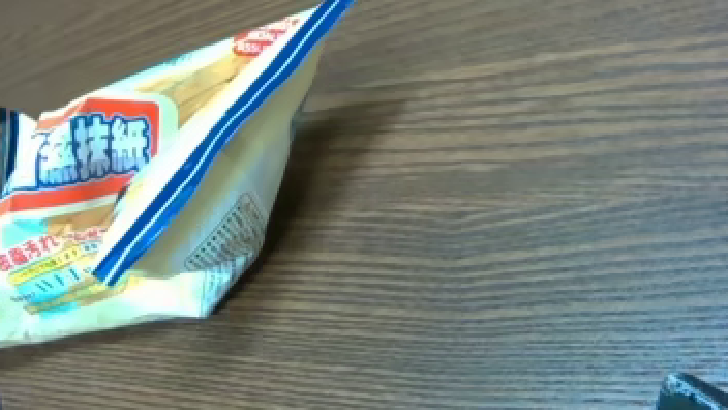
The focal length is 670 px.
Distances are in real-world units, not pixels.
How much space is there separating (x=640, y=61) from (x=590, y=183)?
57 millimetres

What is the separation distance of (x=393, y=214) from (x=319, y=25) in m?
0.078

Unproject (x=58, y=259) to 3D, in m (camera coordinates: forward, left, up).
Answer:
(0.249, 0.116, -0.021)

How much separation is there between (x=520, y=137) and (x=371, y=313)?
0.088 meters

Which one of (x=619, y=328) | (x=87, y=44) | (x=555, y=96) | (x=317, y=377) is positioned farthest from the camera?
(x=87, y=44)

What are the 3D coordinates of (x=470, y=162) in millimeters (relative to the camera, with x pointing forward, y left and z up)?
(263, -41, 17)

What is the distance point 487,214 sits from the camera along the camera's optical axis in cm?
24.8

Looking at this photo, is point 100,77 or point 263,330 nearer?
point 263,330

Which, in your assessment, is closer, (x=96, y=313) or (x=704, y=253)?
(x=704, y=253)

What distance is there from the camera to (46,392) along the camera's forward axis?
0.944 ft

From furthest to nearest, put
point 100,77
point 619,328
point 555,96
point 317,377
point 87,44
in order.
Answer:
1. point 87,44
2. point 100,77
3. point 555,96
4. point 317,377
5. point 619,328

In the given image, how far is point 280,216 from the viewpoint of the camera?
0.288m

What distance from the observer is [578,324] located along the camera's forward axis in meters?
0.214

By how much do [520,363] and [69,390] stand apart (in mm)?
190

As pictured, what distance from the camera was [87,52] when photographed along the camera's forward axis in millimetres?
441

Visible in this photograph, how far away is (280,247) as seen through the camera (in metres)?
0.278

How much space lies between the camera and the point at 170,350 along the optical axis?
0.895ft

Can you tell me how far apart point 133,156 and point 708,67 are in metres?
0.216

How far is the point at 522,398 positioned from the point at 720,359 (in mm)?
55

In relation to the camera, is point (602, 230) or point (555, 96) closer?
point (602, 230)

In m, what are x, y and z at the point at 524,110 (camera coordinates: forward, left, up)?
(0.266, -0.062, 0.037)

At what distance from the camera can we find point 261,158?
24.6cm

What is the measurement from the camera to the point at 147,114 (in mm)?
260
